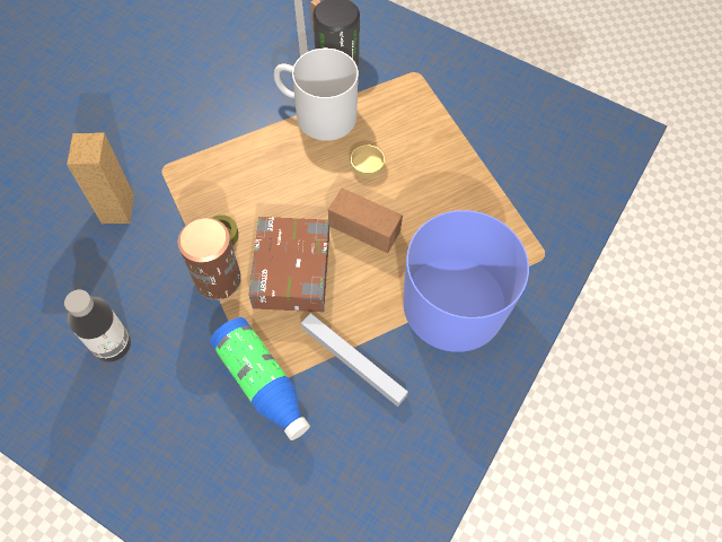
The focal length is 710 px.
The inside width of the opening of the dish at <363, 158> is 50 millimeters.
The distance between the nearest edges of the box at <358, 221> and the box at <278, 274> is 14 millimeters.
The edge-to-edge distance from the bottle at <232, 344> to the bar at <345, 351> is 60 millimeters.
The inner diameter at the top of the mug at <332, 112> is 96 millimeters.
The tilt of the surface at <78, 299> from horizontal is 0°.
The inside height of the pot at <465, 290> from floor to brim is 119 millimeters.
